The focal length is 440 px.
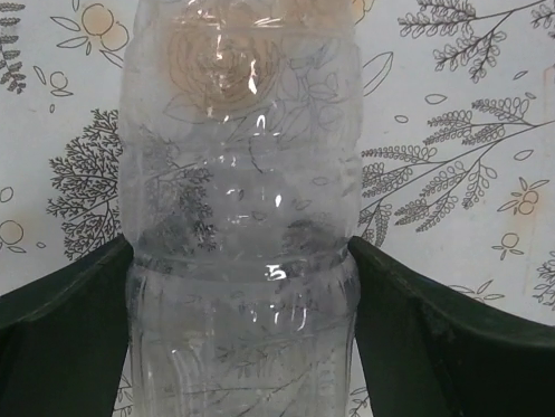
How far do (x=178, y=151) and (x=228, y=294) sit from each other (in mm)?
51

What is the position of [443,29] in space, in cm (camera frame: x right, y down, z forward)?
(5.5, -5.9, 14.7)

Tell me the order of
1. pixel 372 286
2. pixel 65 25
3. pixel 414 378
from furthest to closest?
pixel 65 25 > pixel 372 286 > pixel 414 378

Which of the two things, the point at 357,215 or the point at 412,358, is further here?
the point at 357,215

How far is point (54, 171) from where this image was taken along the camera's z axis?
0.15m

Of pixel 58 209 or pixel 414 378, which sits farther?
pixel 58 209

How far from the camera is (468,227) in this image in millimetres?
160

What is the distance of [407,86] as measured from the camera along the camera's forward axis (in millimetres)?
150

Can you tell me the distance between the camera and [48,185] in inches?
5.89

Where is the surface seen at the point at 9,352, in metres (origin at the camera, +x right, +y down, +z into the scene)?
(-0.042, 0.023, 0.066)

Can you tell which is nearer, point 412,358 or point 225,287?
point 412,358

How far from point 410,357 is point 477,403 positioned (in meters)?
0.03

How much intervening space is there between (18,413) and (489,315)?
85 mm

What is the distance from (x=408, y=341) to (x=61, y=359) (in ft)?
0.23

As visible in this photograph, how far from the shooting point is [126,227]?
15.2 centimetres

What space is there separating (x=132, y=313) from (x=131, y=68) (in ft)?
0.27

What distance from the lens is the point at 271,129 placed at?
0.15 m

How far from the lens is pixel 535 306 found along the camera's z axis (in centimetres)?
16.7

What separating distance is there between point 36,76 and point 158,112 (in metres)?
0.04

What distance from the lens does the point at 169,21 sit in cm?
13.9

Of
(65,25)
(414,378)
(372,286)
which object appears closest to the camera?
(414,378)

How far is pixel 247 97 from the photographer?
143mm

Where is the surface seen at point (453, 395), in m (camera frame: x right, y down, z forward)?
(0.029, 0.030, 0.074)
